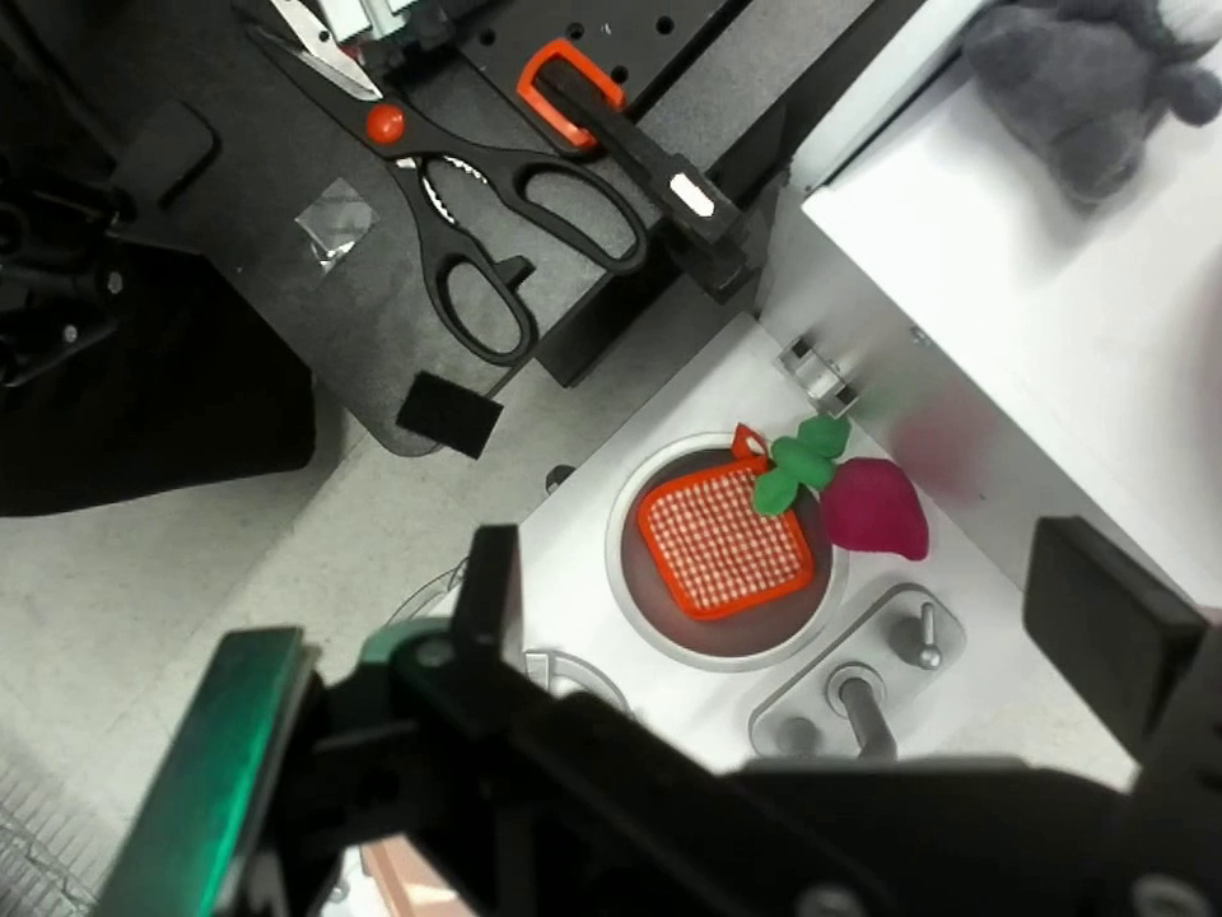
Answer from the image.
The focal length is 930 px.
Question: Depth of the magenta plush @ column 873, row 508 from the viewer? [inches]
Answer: Roughly 23.3 inches

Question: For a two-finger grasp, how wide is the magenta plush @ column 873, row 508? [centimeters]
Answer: Roughly 6.5 centimeters

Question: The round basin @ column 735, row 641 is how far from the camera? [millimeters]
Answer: Roughly 635 millimeters

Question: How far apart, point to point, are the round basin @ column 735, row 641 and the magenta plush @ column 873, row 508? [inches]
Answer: Roughly 5.2 inches

